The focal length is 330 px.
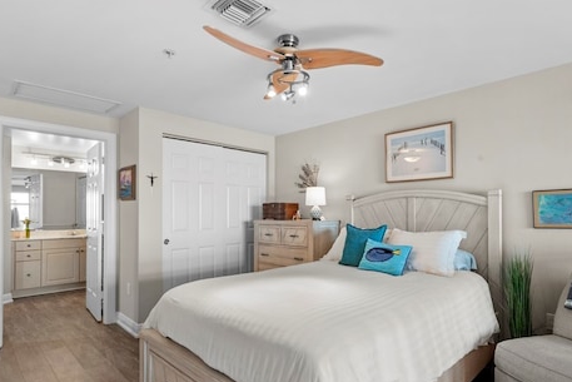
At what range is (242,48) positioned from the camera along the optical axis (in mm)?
1897

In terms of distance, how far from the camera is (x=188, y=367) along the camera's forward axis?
1.79 meters

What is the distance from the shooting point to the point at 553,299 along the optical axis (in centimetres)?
230

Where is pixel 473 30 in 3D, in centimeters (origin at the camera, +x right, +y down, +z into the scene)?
(120, -101, 206)

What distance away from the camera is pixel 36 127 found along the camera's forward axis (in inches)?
150

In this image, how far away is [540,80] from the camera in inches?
99.3

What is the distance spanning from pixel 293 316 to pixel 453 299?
1145mm

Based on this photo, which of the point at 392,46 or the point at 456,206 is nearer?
the point at 392,46

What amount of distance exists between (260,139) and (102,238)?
2354 mm

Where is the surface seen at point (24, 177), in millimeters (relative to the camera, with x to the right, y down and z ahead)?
(-4740, -210, 6771)

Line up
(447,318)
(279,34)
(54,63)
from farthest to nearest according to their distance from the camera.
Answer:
(54,63), (279,34), (447,318)

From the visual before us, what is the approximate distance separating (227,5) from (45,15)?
1082 millimetres

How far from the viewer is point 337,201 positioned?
4.09m

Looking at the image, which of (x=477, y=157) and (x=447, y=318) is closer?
(x=447, y=318)

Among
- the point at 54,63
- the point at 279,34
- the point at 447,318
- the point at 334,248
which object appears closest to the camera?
the point at 447,318

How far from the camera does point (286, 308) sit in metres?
1.64

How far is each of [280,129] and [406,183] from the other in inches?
78.2

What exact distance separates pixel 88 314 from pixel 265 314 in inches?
153

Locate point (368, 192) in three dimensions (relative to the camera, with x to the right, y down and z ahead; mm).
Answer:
(968, 23, 3754)

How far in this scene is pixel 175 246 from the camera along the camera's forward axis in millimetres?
4002

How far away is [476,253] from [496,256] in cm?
20

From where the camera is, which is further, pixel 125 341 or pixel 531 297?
pixel 125 341

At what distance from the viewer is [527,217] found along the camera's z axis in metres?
2.52
